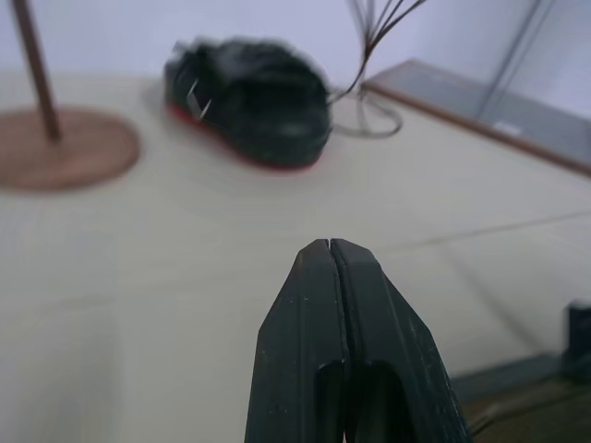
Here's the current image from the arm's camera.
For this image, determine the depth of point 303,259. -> 82mm
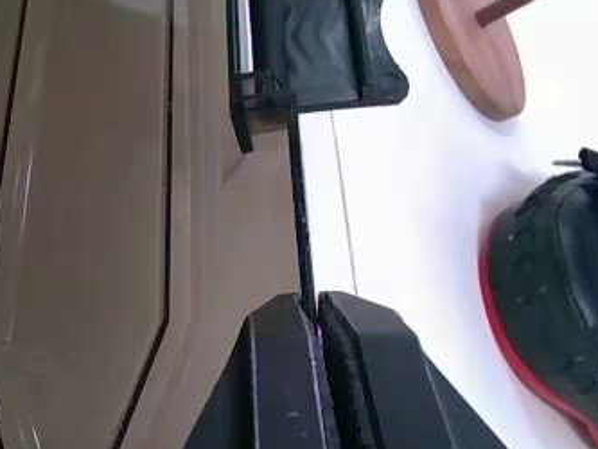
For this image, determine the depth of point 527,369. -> 395mm
